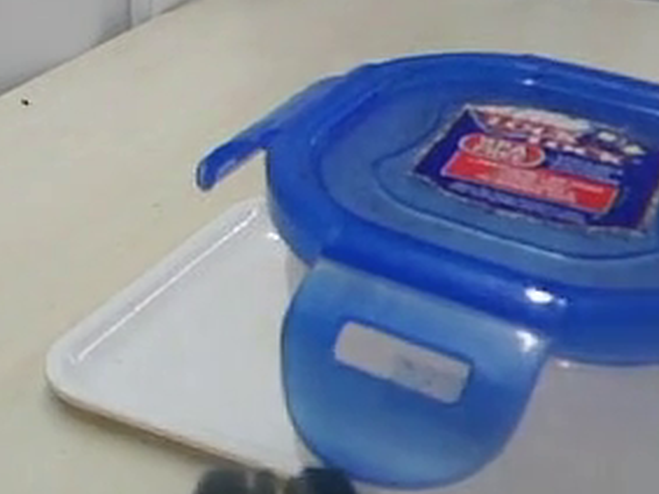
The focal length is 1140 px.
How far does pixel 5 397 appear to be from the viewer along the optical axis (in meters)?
0.41

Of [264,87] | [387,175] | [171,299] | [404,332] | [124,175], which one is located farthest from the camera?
[264,87]

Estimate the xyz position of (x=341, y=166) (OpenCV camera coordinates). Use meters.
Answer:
(0.002, -0.012, 0.172)

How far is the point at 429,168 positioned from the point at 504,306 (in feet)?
0.12

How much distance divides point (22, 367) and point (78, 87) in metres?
0.32

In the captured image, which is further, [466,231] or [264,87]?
[264,87]

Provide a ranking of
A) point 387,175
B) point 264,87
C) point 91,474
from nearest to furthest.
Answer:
point 387,175, point 91,474, point 264,87

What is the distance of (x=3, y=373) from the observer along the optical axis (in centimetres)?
42.6

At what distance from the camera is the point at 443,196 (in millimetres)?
164

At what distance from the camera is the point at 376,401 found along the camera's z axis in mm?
141

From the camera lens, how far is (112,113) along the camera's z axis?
0.68m

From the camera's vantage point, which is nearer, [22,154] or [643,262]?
[643,262]

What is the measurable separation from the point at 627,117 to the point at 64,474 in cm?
24.9

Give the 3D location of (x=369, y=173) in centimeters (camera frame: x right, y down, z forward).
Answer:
(0.6, -1.1, 17.0)

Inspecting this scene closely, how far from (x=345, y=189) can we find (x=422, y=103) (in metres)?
0.04

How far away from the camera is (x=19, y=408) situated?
40.7 cm

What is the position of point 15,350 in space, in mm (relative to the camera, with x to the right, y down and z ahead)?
(-122, 40, 441)

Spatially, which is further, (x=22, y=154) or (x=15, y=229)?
(x=22, y=154)

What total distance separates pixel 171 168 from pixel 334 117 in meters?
0.43

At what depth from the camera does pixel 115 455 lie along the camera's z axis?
0.39 metres

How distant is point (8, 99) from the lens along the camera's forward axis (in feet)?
2.26

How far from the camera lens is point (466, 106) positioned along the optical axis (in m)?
0.19
